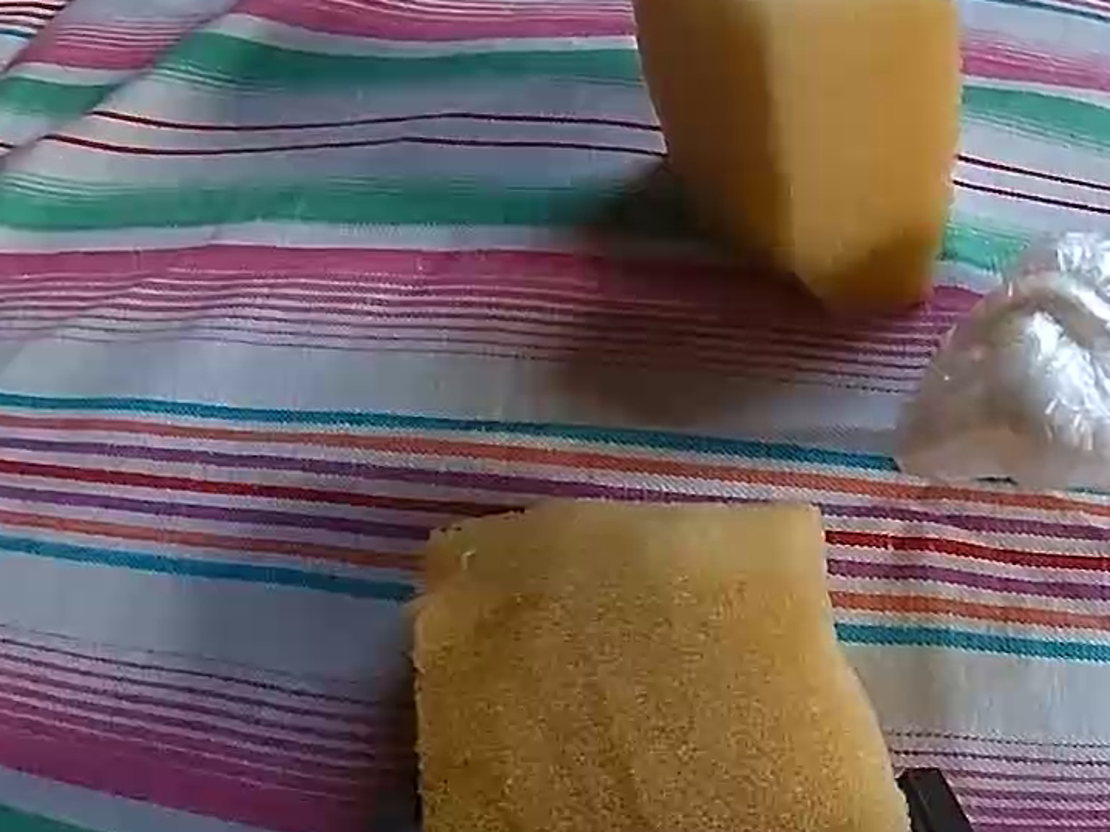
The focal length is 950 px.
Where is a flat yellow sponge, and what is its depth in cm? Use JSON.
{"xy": [639, 771], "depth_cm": 10.4}
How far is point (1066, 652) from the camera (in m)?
0.14
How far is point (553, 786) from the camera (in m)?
0.10
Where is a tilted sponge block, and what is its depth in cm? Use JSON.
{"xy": [797, 91], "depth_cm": 12.2}
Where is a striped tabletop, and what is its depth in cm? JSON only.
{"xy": [54, 380], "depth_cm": 16.0}
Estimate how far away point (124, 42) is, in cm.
20.7
